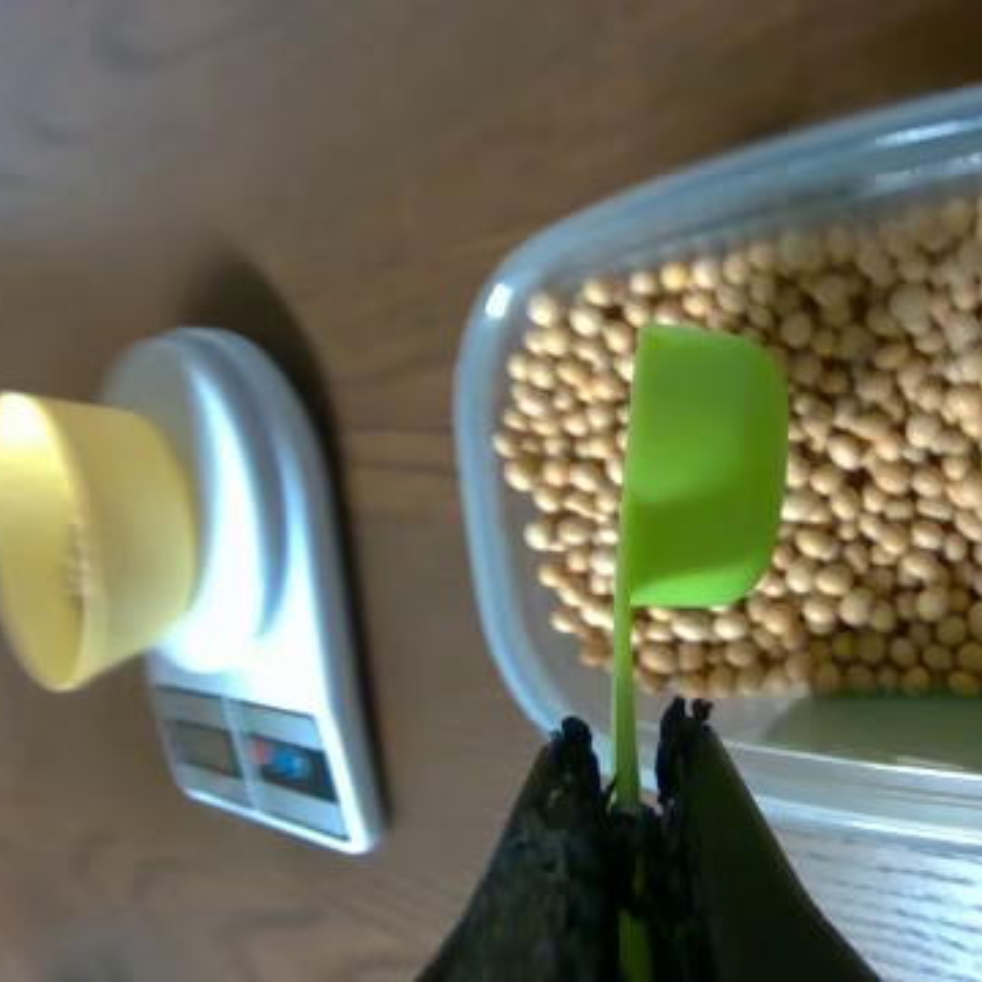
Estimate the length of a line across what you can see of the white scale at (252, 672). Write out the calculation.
Real size ~ 21.8 cm
Opposite edges: (200, 328), (277, 827)
Size in pixels = sqrt((277 - 200)**2 + (827 - 328)**2) = 505 px
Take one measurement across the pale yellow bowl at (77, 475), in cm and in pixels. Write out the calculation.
Real size ~ 10.3 cm
Opposite edges: (73, 402), (103, 673)
Size in pixels = sqrt((103 - 73)**2 + (673 - 402)**2) = 273 px
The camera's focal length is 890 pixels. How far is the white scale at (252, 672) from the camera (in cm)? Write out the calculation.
Distance from the camera = focal length * real size / size in pixels = 890 * 21.8 / 505 = 38.4 cm
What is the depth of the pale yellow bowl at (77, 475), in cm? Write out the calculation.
Distance from the camera = focal length * real size / size in pixels = 890 * 10.3 / 273 = 33.6 cm
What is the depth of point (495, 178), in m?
0.29
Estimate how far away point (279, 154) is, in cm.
35.7
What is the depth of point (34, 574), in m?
0.39
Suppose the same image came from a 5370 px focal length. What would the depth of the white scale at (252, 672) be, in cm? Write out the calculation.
Distance from the camera = focal length * real size / size in pixels = 5370 * 21.8 / 505 = 231.8 cm
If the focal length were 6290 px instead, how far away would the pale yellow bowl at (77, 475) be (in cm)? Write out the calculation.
Distance from the camera = focal length * real size / size in pixels = 6290 * 10.3 / 273 = 237.3 cm
